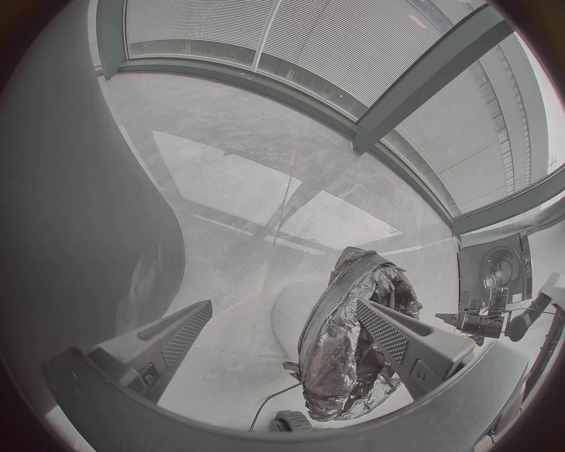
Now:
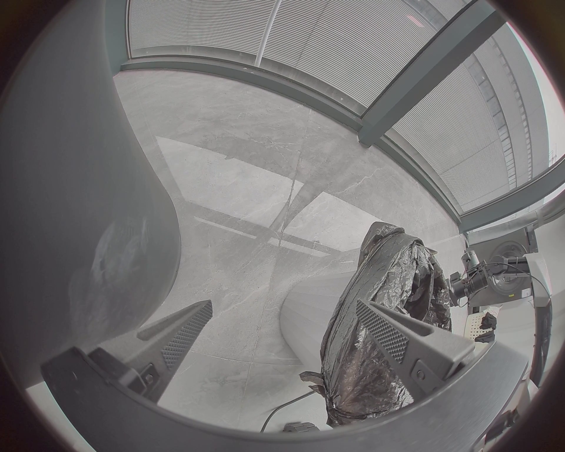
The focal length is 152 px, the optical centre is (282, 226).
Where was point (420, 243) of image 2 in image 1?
[388, 264]
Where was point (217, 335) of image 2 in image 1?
[217, 332]
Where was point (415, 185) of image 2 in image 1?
[407, 190]
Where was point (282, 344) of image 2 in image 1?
[273, 339]
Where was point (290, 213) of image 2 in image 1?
[282, 223]
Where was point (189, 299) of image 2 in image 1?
[193, 301]
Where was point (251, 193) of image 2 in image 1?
[247, 205]
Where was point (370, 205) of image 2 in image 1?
[359, 213]
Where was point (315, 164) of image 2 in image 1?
[308, 175]
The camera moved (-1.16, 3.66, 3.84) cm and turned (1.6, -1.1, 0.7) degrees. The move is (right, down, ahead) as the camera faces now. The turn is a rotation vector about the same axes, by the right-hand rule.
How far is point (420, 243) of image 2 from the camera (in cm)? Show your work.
Same point in image 1: (388, 264)
Lens distortion: too large to triangulate
Estimated depth ~ 13.4 cm
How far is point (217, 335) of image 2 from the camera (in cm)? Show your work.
Same point in image 1: (217, 332)
Lens distortion: too large to triangulate
Estimated depth ~ 24.3 cm
